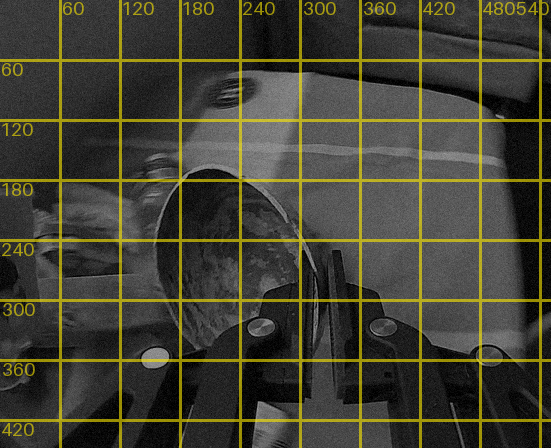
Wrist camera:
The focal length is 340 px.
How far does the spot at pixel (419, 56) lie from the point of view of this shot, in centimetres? around 92 centimetres
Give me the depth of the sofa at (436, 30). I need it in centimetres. around 84 centimetres
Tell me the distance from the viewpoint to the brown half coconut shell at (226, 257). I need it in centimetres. around 18 centimetres
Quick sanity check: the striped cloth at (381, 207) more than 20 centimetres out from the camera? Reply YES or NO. YES
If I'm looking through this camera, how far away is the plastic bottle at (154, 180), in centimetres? around 29 centimetres
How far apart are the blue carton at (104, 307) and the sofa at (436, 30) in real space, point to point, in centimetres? around 108 centimetres
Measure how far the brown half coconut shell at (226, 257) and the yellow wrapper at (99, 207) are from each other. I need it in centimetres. around 23 centimetres
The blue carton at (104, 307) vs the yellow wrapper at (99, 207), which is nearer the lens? the blue carton
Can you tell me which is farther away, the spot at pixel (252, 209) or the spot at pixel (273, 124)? the spot at pixel (273, 124)
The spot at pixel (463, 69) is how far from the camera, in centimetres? around 90 centimetres
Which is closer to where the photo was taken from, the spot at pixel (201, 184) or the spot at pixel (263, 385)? the spot at pixel (263, 385)
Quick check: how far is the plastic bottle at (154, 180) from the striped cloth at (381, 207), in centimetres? around 21 centimetres
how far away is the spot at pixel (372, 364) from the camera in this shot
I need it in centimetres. around 7 centimetres
